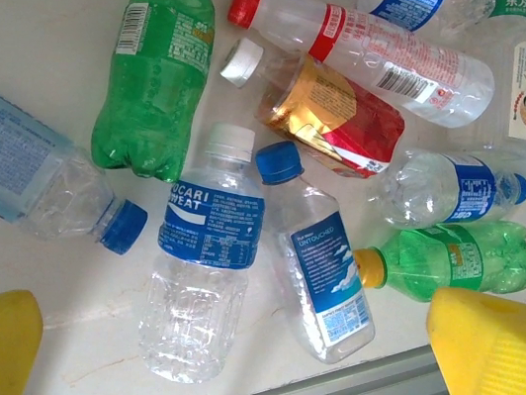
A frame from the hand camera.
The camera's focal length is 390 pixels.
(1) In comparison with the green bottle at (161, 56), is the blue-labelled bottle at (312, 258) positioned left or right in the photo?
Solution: right
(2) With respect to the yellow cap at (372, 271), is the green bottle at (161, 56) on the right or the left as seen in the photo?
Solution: left
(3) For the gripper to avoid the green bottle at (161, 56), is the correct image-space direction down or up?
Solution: down
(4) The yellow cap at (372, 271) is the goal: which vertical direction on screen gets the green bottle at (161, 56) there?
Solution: down
